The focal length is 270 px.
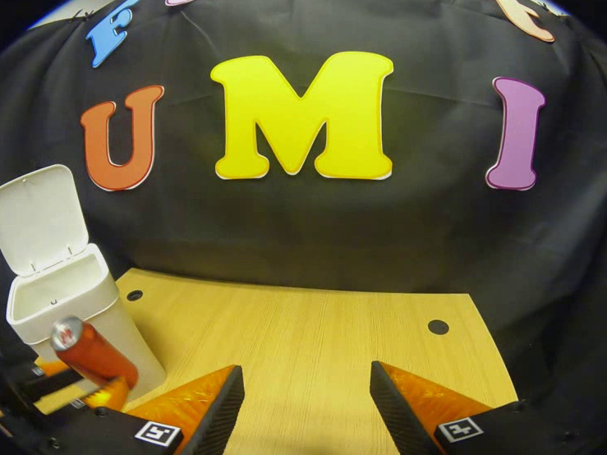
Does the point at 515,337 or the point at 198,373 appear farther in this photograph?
the point at 515,337

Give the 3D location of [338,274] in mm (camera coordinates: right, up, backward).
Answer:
(88, -132, -639)

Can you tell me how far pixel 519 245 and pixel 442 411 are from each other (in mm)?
642

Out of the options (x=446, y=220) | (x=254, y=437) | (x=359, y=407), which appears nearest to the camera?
(x=254, y=437)

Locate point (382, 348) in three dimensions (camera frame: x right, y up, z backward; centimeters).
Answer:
(16.6, -28.3, -47.7)

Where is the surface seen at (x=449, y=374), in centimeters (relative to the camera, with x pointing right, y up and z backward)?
(29.4, -32.5, -38.7)

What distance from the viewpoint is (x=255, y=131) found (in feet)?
1.606

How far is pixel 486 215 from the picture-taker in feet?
1.597

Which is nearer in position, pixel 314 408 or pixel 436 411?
pixel 436 411

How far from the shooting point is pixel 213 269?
677mm

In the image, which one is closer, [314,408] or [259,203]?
[314,408]

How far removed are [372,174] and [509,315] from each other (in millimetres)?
651

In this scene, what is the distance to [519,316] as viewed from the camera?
1.867 ft

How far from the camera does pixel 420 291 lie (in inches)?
25.13

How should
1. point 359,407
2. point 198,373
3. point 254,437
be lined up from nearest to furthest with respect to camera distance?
point 254,437 → point 359,407 → point 198,373

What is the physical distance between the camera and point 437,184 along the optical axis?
47.9 centimetres

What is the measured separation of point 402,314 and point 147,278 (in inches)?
29.56

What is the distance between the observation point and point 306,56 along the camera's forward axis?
0.418 m

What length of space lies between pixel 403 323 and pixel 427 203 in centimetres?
31.6

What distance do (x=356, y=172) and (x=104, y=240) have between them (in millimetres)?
781

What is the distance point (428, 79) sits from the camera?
0.398 meters

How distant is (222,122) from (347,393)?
64.3cm

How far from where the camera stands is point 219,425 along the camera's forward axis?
0.081m
